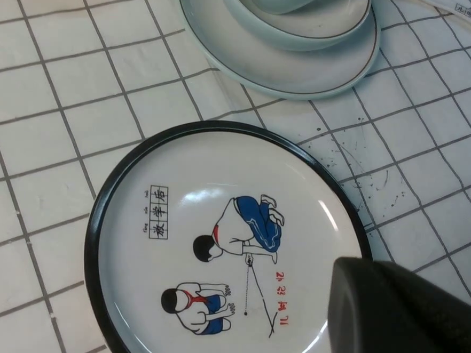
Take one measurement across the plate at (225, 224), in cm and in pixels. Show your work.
Actual size ≈ 18.7 cm
Edges: (86, 237), (365, 237)
Size in the image = 365 − 86 = 279 px
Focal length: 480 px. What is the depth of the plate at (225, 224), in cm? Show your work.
Depth = focal length × actual size ÷ size in the image = 480 × 18.7 ÷ 279 = 32.2 cm
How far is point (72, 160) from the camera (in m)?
0.325
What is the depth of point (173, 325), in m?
0.292
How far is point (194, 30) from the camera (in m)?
0.370
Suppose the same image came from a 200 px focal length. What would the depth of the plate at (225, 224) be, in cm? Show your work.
Depth = focal length × actual size ÷ size in the image = 200 × 18.7 ÷ 279 = 13.4 cm
